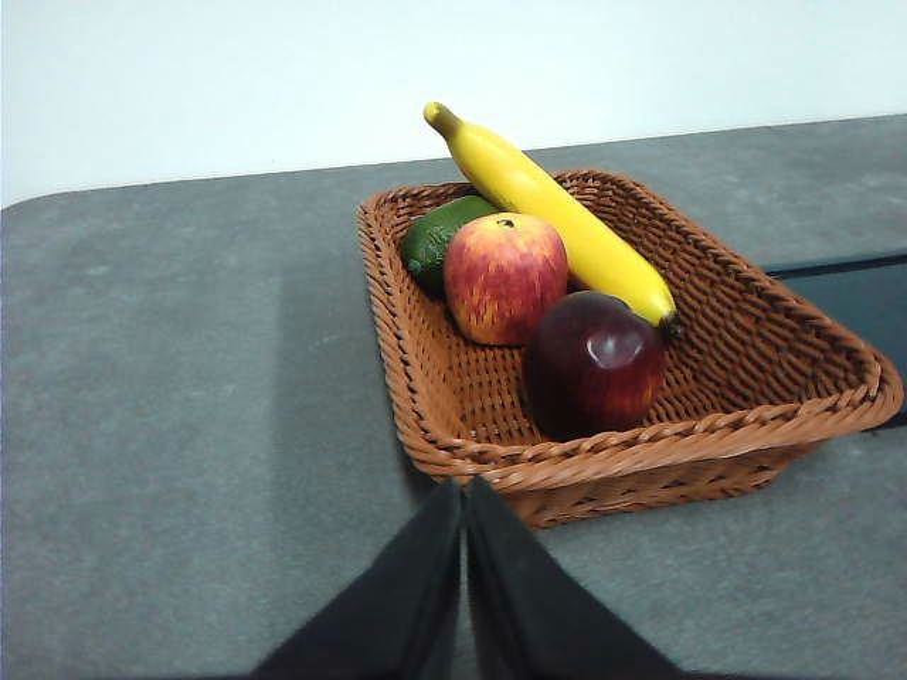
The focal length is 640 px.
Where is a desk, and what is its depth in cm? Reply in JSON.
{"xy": [169, 425], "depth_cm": 33.0}
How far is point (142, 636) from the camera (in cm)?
23.0
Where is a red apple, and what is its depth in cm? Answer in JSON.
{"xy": [505, 278], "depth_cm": 33.1}
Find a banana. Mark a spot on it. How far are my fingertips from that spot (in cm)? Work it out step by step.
Where the fingertips would meet: pixel (469, 495), depth: about 12.3 cm
Banana: pixel (567, 218), depth: about 39.2 cm
Ahead = object depth - fingertip depth = 39.2 - 12.3 = 26.9 cm
Right of the fingertips: about 6.2 cm
Down from the fingertips: about -10.4 cm
Total distance = sqrt(ahead^2 + right^2 + down^2) = sqrt(26.9^2 + 6.2^2 + (-10.4)^2) = 29.5 cm
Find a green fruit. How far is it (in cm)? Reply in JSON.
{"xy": [440, 234], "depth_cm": 39.1}
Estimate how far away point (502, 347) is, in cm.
36.5
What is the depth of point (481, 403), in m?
0.324
